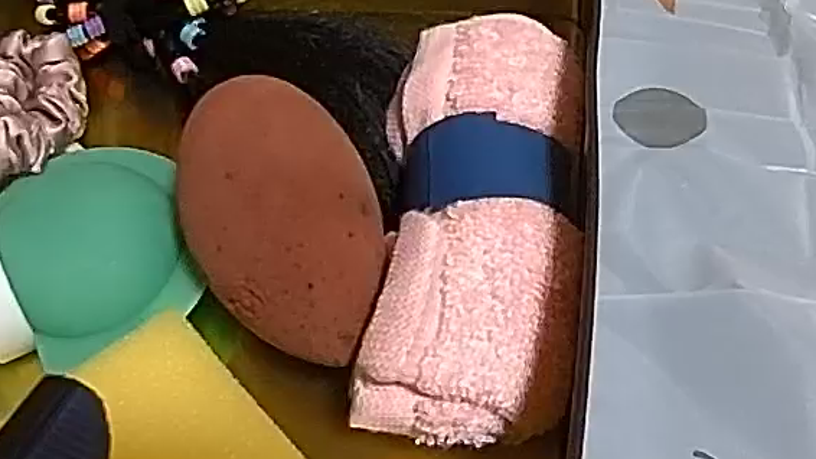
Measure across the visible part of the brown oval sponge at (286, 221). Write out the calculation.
Physical size ≈ 4.5 cm
Edges: (200, 270), (368, 177)
Apparent size = √((368 - 200)² + (270 - 177)²) = 192 px
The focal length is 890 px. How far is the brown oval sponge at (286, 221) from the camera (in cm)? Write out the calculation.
Distance from the camera = focal length · physical size / apparent size = 890 · 4.5 / 192 = 20.9 cm
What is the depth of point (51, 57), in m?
0.268
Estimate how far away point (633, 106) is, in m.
0.289
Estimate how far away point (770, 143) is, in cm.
27.6
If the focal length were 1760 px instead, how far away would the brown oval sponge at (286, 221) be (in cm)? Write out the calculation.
Distance from the camera = focal length · physical size / apparent size = 1760 · 4.5 / 192 = 41.2 cm
